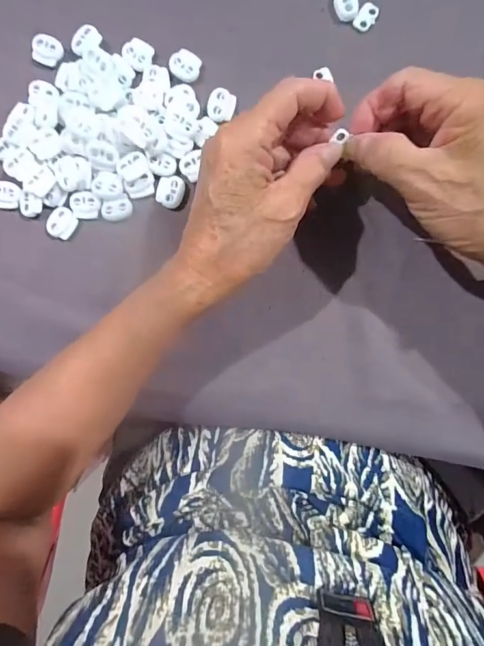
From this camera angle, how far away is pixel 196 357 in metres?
0.272

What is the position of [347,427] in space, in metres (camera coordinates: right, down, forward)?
(0.079, 0.079, 0.289)

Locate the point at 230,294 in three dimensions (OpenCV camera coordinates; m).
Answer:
(-0.008, -0.020, 0.268)

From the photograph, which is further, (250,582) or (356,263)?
(356,263)

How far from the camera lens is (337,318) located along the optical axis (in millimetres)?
275

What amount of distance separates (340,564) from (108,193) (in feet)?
0.907

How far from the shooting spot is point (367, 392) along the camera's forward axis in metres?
0.281

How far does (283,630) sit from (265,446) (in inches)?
4.79

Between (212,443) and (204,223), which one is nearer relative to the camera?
(204,223)

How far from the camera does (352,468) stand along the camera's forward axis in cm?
27.7

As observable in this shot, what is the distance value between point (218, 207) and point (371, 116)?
10.6 centimetres

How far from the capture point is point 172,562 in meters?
0.201

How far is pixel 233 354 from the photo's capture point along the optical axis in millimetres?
276

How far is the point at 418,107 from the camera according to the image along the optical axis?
0.206 metres

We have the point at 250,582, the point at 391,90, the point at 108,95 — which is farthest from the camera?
the point at 108,95

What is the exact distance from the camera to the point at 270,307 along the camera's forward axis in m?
0.276

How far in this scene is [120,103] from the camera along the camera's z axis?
272 millimetres

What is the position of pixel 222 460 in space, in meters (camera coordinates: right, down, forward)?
(-0.014, 0.104, 0.289)

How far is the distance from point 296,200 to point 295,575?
0.647 feet

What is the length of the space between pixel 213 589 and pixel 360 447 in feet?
0.501

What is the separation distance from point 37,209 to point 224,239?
0.536 ft

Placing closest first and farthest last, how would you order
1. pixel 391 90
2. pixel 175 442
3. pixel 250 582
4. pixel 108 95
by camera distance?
1. pixel 250 582
2. pixel 391 90
3. pixel 108 95
4. pixel 175 442
